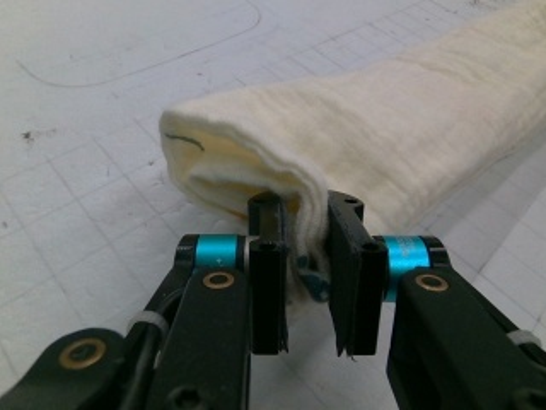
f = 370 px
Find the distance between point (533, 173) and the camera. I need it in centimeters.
18.6

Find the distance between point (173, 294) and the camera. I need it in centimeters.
7.3

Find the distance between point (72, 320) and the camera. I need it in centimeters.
11.2

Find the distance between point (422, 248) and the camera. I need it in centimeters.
8.1

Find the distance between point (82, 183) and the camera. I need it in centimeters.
14.2

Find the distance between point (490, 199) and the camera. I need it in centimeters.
17.0

